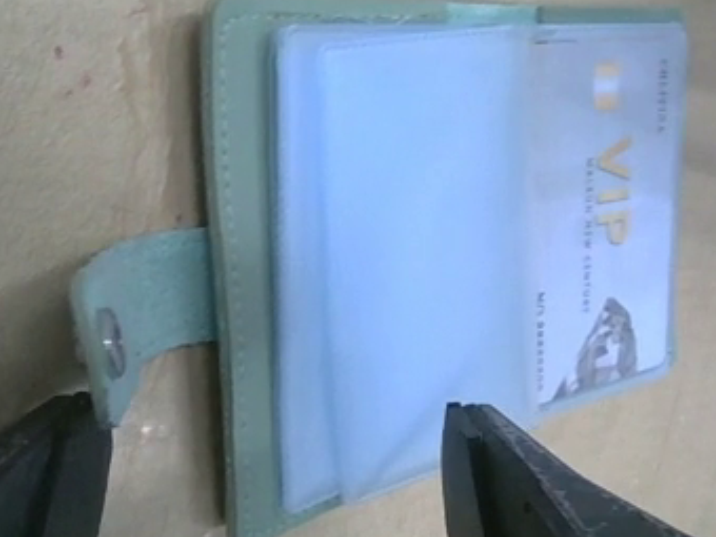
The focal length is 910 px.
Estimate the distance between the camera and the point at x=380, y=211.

17.8 cm, roughly.

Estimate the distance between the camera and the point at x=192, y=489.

17.6 cm, roughly.

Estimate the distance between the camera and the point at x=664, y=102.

23.4 cm, roughly.

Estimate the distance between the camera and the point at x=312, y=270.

17.1 cm, roughly.

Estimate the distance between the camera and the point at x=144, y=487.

16.8 cm, roughly.

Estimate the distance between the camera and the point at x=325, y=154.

16.7 cm, roughly.

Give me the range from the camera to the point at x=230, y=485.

Depth: 17.2 cm.

